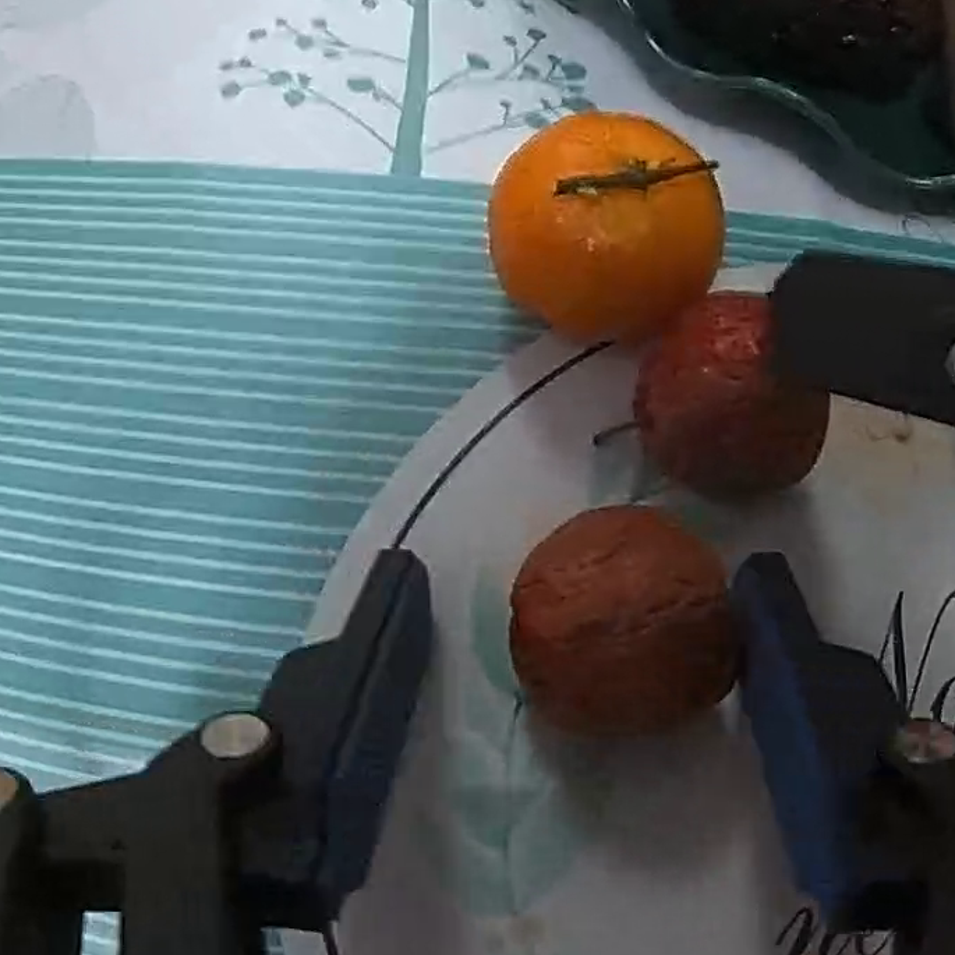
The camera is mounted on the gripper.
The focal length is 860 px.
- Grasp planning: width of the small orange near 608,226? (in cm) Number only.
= 3.8
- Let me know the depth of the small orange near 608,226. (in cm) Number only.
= 12.9
